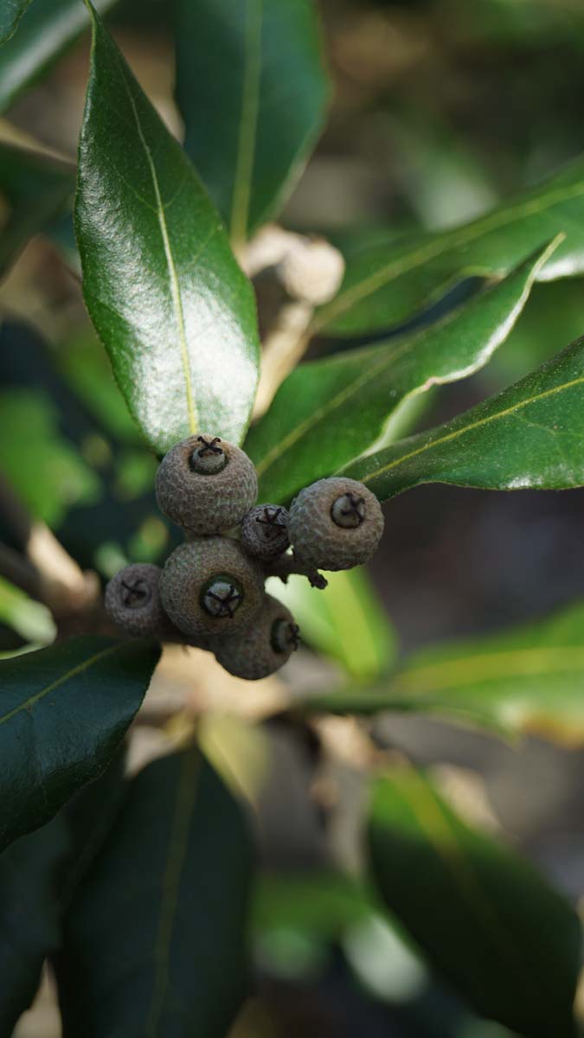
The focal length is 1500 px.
Operator: width of the cluster of seed capsules located at x=238, y=555 in centimeters? Format: JSON
Robot: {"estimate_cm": 3.2}
Operator: Measure the width of the brown seed capsule located at x=211, y=586 from the image. (in centimeters) Format: JSON
Robot: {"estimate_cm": 1.2}
